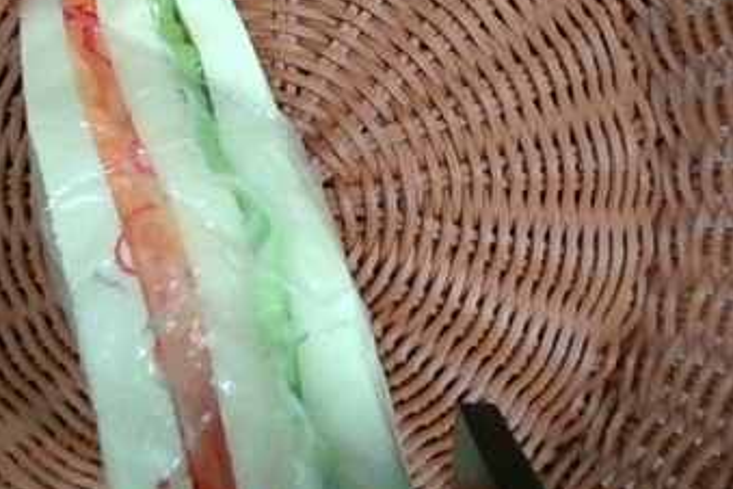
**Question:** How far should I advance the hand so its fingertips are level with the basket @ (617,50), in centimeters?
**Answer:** 6.8

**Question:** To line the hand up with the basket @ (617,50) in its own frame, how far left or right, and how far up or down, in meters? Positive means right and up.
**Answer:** [0.102, 0.068]

